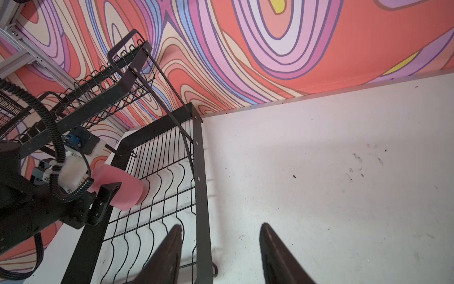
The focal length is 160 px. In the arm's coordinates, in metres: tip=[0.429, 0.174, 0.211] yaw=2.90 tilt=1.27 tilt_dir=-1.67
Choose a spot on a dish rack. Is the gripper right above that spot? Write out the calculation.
Dish rack: at (159, 154)
Going straight down, the gripper lands at: (276, 273)
Gap right in the image ≈ -0.264 m
Gap up in the image ≈ 0.278 m
Image right, in the arm's axes = (cos(yaw), sin(yaw)) = (cos(2.90), sin(2.90)) = (-0.971, 0.239)
Image up, in the arm's axes = (-sin(yaw), cos(yaw)) = (-0.239, -0.971)
Move = gap right × image right + gap up × image up = -0.264 × (-0.971, 0.239) + 0.278 × (-0.239, -0.971) = (0.190, -0.333) m
Target = tip + move = (0.429, 0.174) + (0.190, -0.333) = (0.619, -0.159) m
Length of the move = √(0.190² + (-0.333)²) = 0.383 m
Lined up (within 0.02 m)? 0.383 ≥ 0.02, so no
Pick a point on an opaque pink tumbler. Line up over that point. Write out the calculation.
Opaque pink tumbler: at (106, 174)
Going straight down, the gripper lands at: (276, 273)
Gap right in the image ≈ -0.311 m
Gap up in the image ≈ 0.174 m
Image right, in the arm's axes = (cos(yaw), sin(yaw)) = (cos(2.90), sin(2.90)) = (-0.971, 0.239)
Image up, in the arm's axes = (-sin(yaw), cos(yaw)) = (-0.239, -0.971)
Move = gap right × image right + gap up × image up = -0.311 × (-0.971, 0.239) + 0.174 × (-0.239, -0.971) = (0.260, -0.243) m
Target = tip + move = (0.429, 0.174) + (0.260, -0.243) = (0.689, -0.069) m
Length of the move = √(0.260² + (-0.243)²) = 0.356 m
Lined up before moving (within 0.02 m)? 0.356 ≥ 0.02, so no
